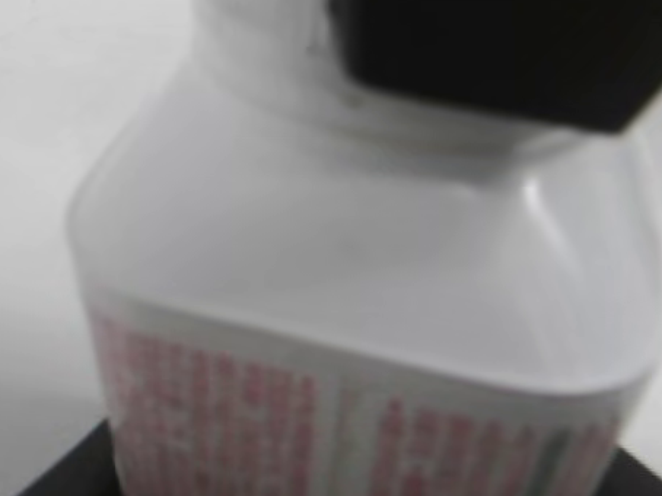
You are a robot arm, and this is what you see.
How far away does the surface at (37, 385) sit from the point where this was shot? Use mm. 147
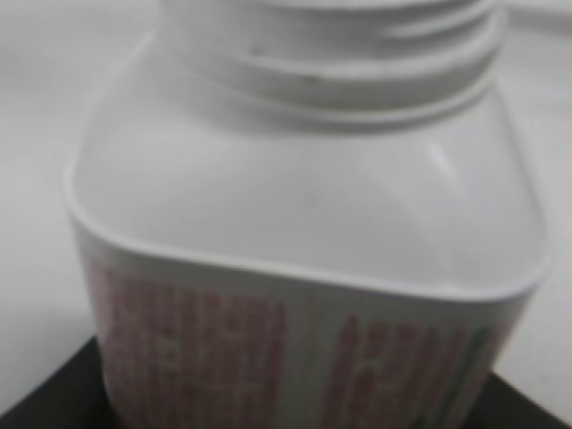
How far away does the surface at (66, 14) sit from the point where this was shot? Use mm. 264
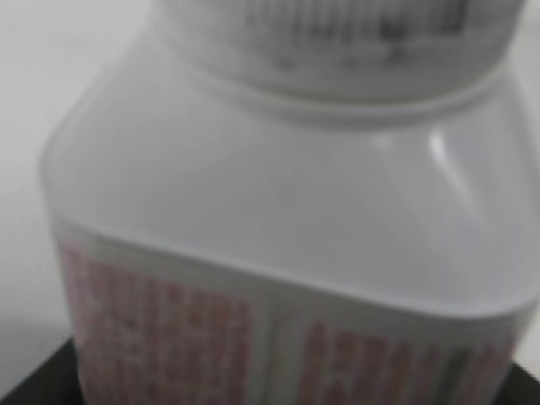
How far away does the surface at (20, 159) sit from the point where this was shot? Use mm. 192
